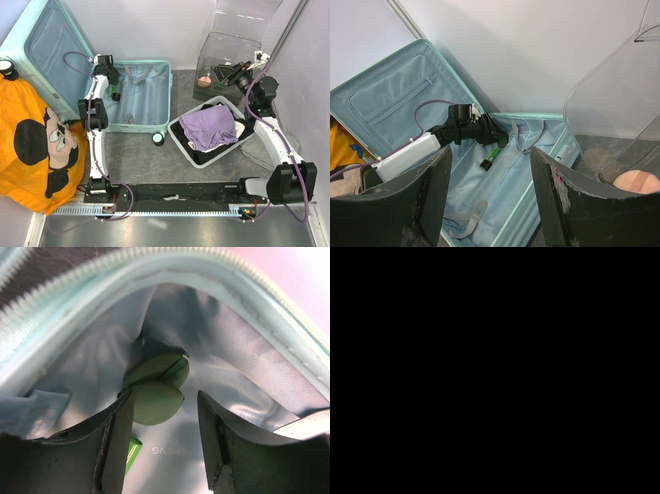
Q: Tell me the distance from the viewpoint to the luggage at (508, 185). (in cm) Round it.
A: approx. 63 cm
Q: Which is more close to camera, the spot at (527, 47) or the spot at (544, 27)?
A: the spot at (544, 27)
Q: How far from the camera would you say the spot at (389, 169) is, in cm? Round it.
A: approx. 53 cm
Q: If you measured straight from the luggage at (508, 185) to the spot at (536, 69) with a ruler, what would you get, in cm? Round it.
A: approx. 37 cm
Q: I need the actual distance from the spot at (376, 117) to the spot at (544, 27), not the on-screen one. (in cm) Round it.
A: approx. 59 cm
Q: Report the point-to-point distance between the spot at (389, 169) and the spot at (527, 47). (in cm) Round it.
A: approx. 50 cm
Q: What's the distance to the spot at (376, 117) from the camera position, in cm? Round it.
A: approx. 67 cm
